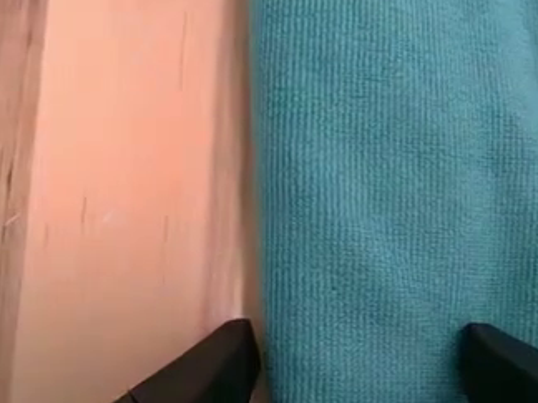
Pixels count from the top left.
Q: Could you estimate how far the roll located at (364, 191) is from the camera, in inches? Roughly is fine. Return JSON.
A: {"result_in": 4}
